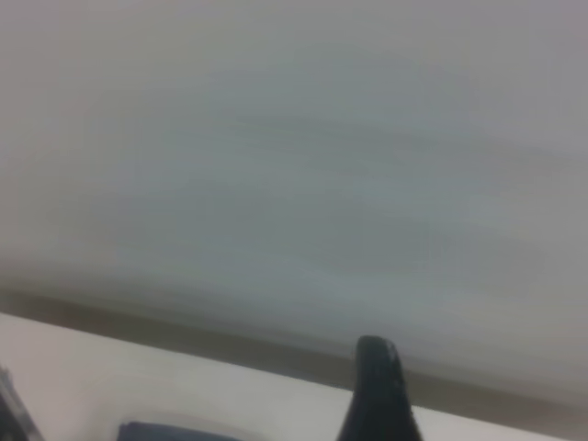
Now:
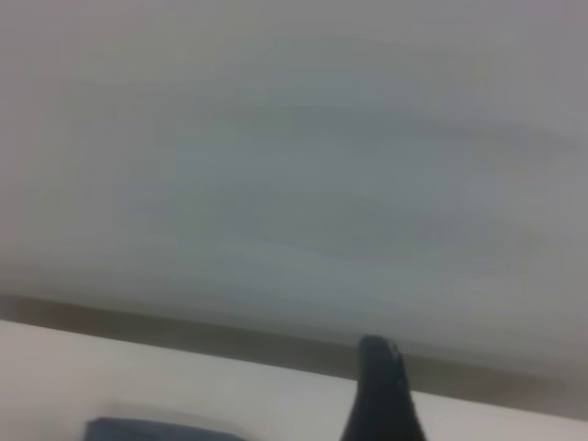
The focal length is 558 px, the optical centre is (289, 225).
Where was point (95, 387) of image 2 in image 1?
[126, 390]
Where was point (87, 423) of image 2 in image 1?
[120, 426]
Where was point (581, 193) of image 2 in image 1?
out of view
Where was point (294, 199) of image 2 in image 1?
[333, 214]
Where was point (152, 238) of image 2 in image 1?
[190, 246]
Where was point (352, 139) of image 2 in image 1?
[396, 158]
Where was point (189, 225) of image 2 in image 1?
[227, 235]
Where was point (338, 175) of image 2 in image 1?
[379, 192]
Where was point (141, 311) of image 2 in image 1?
[172, 318]
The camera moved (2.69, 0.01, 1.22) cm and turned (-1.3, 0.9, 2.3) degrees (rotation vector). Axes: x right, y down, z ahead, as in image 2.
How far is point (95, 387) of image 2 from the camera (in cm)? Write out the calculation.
Match in image 1: (126, 390)
Lens distortion: small
Corrected for the turn = (126, 390) rotated by (1.3, -0.9, -2.3) degrees = (124, 384)
Shift in x = 124 − 95 = 29 px
Pixels from centre = 124 − 289 = -165 px
Depth = (focal length × move right − pixels from centre × move ahead) / shift = (558 × 2.69 − (-165) × 1.22) / 29 = (1501.02 − (-201.3)) / 29 = 1702.32 / 29 = 58.7 cm
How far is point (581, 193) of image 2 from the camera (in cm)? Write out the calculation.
Match in image 1: out of view, so can't triangulate
Depth ≈ 45.1 cm
